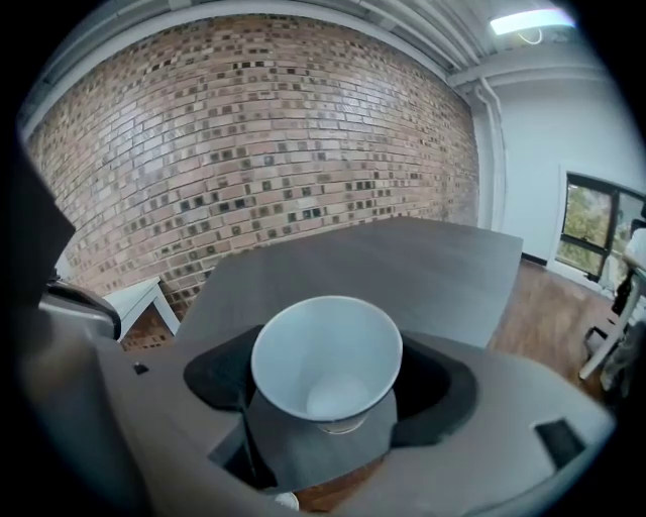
Can you tell how far the spot at pixel (402, 223) is from the camera?
1) 802 mm
2) 1349 mm
3) 477 mm
4) 2269 mm
Answer: 1)
Can you tell how far the spot at pixel (323, 189) is from the camera?
1) 462 mm
2) 792 mm
Answer: 2)
Can you tell how far the spot at pixel (404, 281) is from the camera?
1) 305 mm
2) 555 mm
3) 1011 mm
4) 167 mm
Answer: 1)
Can you tell how far the spot at pixel (224, 229) is from the camera?
1) 1491 mm
2) 988 mm
3) 434 mm
4) 655 mm
Answer: 4)
Can you tell how far the spot at pixel (380, 267) is from the camera?
1) 819 mm
2) 3806 mm
3) 1765 mm
4) 380 mm
Answer: 4)
